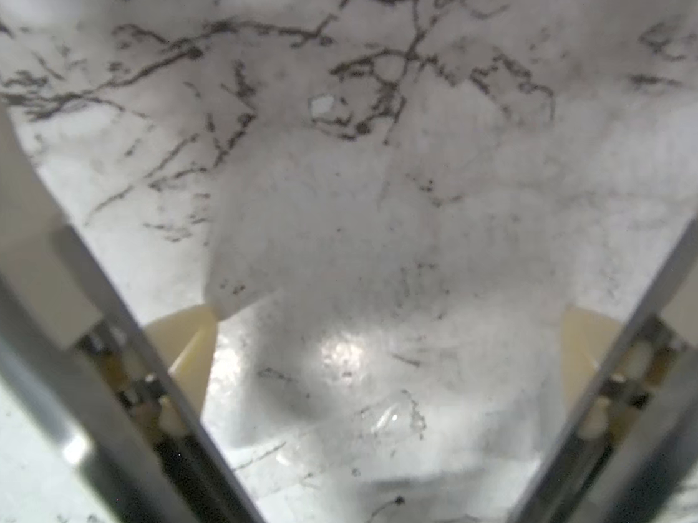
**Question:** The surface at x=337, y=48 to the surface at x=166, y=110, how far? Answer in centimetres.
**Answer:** About 3.3 cm.

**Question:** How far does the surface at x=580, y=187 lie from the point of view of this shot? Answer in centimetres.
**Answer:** About 7.7 cm.

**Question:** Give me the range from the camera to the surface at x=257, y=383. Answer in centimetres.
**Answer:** About 10.1 cm.

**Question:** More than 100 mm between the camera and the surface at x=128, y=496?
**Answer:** Nope.

